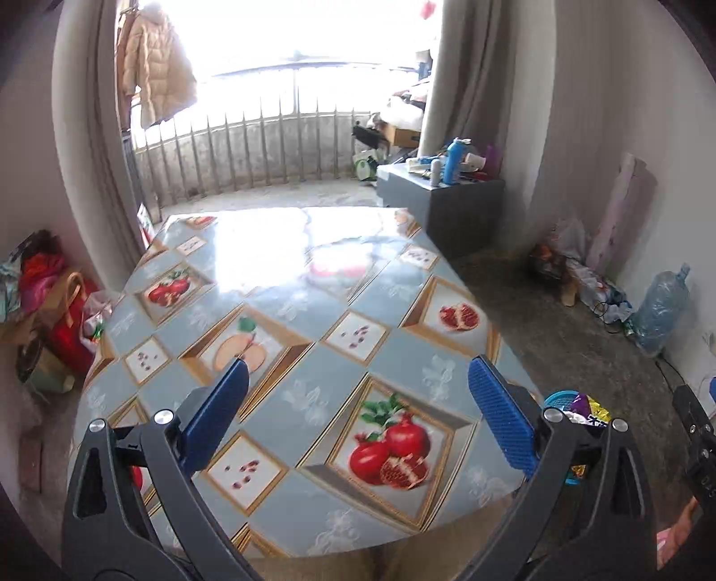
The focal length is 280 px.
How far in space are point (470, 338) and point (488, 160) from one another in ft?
3.765

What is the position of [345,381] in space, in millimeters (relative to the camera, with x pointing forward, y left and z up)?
(286, 15, -105)

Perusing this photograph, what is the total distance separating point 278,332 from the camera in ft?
1.104

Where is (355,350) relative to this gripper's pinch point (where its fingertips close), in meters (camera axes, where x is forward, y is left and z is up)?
(0.188, 0.005, -0.043)

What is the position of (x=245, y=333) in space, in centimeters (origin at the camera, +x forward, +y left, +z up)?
(33.2, 14.9, -6.4)

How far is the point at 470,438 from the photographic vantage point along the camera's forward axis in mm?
230

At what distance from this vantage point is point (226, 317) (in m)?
0.351

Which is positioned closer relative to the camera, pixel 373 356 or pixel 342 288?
pixel 373 356

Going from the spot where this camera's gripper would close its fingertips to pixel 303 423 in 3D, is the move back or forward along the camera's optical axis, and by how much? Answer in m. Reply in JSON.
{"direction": "forward", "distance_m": 0.114}

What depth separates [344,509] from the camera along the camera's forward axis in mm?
178

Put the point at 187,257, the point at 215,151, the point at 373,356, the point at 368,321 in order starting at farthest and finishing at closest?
the point at 215,151, the point at 187,257, the point at 368,321, the point at 373,356

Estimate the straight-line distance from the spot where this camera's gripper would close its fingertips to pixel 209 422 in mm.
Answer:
77

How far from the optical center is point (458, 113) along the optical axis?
1.182 metres

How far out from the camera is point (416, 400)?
268mm

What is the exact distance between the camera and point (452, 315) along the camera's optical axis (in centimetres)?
36.5

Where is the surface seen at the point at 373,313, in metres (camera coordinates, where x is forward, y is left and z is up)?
(0.367, -0.019, -0.039)

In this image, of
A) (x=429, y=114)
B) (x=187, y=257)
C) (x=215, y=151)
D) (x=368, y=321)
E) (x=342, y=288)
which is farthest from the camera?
(x=215, y=151)

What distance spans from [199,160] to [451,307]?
2374mm

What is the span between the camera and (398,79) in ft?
6.095

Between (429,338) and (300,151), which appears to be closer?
(429,338)

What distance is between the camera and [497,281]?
1.197m

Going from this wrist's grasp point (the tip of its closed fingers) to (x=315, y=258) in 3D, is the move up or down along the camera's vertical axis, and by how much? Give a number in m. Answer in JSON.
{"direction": "up", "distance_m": 0.079}

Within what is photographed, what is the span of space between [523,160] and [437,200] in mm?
627

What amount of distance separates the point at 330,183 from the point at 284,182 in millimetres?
432

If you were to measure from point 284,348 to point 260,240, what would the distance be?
0.897 feet

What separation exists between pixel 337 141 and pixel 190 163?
4.254ft

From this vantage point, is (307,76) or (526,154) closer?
(526,154)
